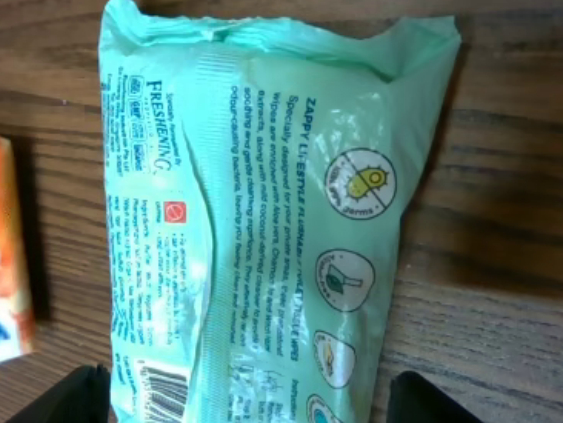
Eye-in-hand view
### Is the barcode lost if only the right half of the frame is kept?
Yes

### If the camera image were flipped horizontally, on which side of the green packet seen at (257, 200) would the barcode appear, left or right?
Right

### Rotate this image 180 degrees: would the green packet seen at (257, 200) then appear lower than the barcode?
Yes

### If you swept your eyes down from the top edge of the picture, which of the barcode or the green packet seen at (257, 200) would you come to first?
The green packet

